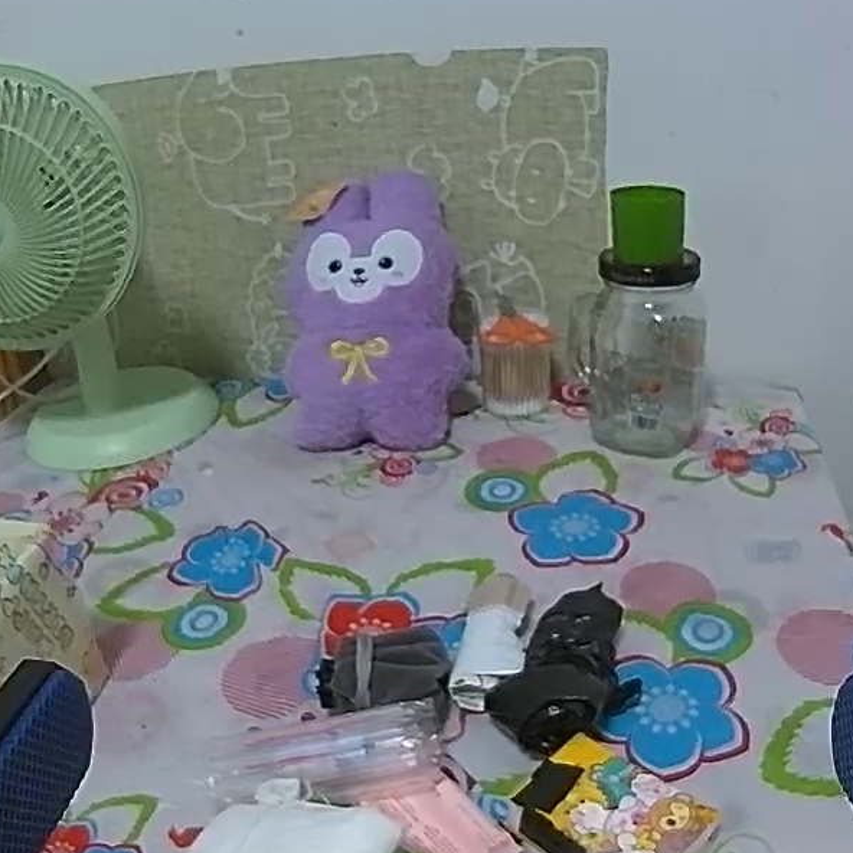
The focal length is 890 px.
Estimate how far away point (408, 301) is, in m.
0.651
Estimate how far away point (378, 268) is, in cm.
65.7
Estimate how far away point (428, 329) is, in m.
0.655
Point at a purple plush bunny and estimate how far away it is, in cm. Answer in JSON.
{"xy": [378, 355], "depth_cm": 64.1}
